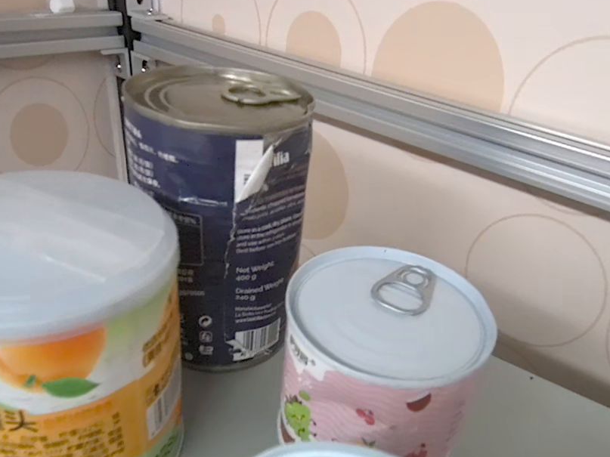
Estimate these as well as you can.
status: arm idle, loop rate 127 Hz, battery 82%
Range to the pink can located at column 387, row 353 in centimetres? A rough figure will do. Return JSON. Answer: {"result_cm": 16}
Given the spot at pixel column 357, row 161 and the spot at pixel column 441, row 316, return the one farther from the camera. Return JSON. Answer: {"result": "spot at pixel column 357, row 161"}
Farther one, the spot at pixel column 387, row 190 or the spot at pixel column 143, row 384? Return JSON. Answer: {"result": "spot at pixel column 387, row 190"}
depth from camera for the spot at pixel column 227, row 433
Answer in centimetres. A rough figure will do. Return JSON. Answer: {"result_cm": 20}
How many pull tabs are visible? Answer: Two
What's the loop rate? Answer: 127 Hz
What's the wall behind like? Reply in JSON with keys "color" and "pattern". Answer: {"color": "beige", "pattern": "circles"}
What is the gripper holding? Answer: Nothing; no gripper is visible
